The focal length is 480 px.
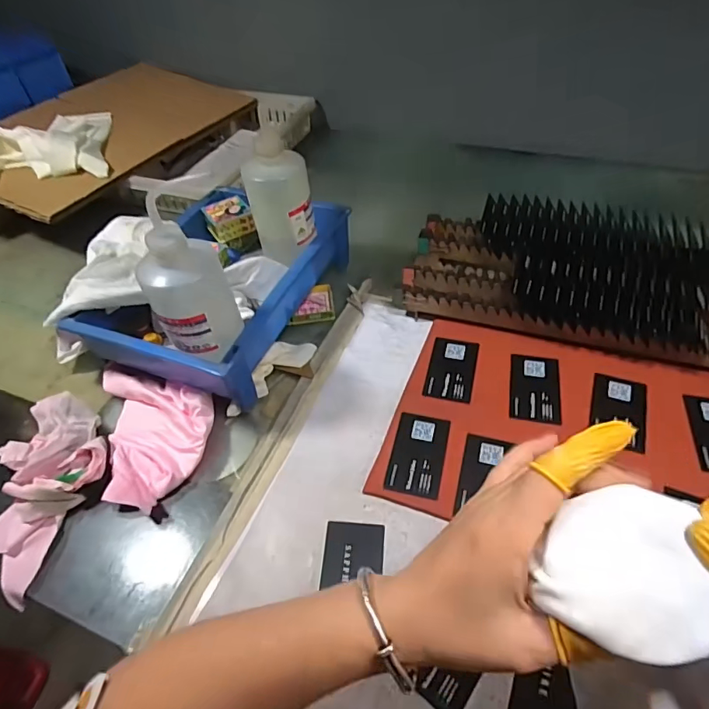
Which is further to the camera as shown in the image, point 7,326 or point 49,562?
point 7,326

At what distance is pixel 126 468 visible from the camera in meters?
0.457

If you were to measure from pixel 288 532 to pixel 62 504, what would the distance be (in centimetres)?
21.5

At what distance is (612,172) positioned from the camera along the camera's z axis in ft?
2.805

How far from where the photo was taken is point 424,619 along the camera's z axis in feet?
0.703

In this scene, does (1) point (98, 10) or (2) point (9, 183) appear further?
(1) point (98, 10)

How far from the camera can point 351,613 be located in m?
0.244

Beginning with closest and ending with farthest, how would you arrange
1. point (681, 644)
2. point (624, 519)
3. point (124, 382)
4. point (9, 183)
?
point (681, 644), point (624, 519), point (124, 382), point (9, 183)

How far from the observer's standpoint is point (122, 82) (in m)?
0.980

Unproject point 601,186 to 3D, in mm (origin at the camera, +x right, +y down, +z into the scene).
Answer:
(417, -283, 807)

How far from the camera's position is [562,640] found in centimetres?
19.3

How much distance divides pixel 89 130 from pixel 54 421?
598mm

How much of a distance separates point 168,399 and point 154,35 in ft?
3.100

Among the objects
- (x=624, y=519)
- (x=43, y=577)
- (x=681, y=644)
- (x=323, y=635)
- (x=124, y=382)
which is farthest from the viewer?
(x=124, y=382)

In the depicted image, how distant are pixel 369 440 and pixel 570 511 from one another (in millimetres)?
285

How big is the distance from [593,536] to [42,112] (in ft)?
3.436

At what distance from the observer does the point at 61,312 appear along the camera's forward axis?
502mm

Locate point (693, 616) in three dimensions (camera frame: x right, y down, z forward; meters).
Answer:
(0.121, 0.093, 0.170)

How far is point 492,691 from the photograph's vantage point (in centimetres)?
33.4

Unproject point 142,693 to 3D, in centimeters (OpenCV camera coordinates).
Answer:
(-10.9, 17.4, 24.5)

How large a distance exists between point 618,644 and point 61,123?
103.5cm

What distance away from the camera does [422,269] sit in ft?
1.951

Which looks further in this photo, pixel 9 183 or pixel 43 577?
pixel 9 183
